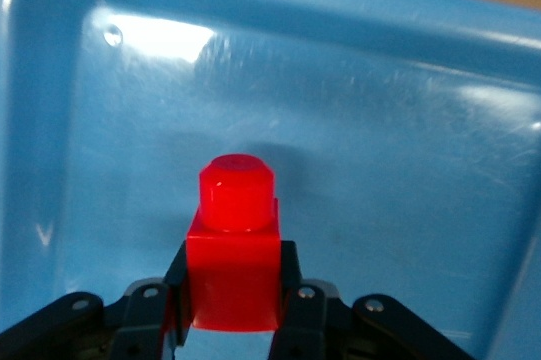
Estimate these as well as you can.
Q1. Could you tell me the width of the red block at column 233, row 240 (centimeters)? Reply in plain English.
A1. The true width of the red block at column 233, row 240 is 3.1 centimeters.

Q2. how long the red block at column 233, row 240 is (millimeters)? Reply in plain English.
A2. Physically, the red block at column 233, row 240 is about 62 millimeters in length.

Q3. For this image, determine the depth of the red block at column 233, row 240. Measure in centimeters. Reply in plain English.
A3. Along the camera's viewing axis, the red block at column 233, row 240 is 12.8 centimeters out.

